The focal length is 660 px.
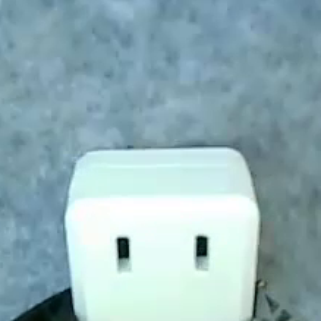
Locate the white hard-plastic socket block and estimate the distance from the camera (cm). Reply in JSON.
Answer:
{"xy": [163, 205], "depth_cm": 10.3}

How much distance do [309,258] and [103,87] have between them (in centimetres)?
6.1

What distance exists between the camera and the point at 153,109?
11.0 centimetres

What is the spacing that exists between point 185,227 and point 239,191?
0.010 m

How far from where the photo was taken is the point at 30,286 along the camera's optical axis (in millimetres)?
118

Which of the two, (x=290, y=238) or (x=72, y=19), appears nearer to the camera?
(x=72, y=19)

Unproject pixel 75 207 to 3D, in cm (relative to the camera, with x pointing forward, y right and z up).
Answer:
(10.2, -1.3, -0.7)

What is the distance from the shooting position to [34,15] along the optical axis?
9.7 cm

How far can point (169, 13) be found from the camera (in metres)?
0.103

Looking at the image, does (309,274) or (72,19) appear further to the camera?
(309,274)

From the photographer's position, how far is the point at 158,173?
108 mm

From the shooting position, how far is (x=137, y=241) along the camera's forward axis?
4.17 inches

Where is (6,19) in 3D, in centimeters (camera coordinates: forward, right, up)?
(9.6, -2.2, 2.0)

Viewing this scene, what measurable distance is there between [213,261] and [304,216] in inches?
1.20

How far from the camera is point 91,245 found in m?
0.106

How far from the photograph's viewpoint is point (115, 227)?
104 millimetres

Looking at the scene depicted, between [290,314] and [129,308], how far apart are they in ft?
0.093
